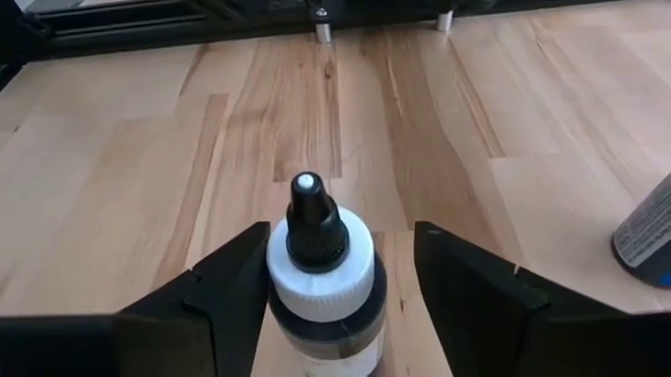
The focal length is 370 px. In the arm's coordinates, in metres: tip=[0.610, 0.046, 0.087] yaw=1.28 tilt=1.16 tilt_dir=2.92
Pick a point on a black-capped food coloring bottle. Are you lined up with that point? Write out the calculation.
Black-capped food coloring bottle: pixel (324, 262)
Going straight down, the gripper lands at: (361, 340)
Error right in the picture ≈ -0.005 m
Error up in the picture ≈ -0.018 m (measured in the arm's xy plane; from this camera angle, the point appears above the landing spot)
Picture right, in the arm's axes = (cos(yaw), sin(yaw)) = (cos(1.28), sin(1.28)) = (0.287, 0.958)
Picture up, in the arm's axes = (-sin(yaw), cos(yaw)) = (-0.958, 0.287)
Move = error right × picture right + error up × picture up = -0.005 × (0.287, 0.958) + (-0.018) × (-0.958, 0.287) = (0.016, -0.010) m
New position = tip + move = (0.610, 0.046) + (0.016, -0.010) = (0.626, 0.036) m
Length of the move = √(0.016² + (-0.010)²) = 0.019 m
Lined up (within 0.02 m)? 0.019 < 0.02, so yes
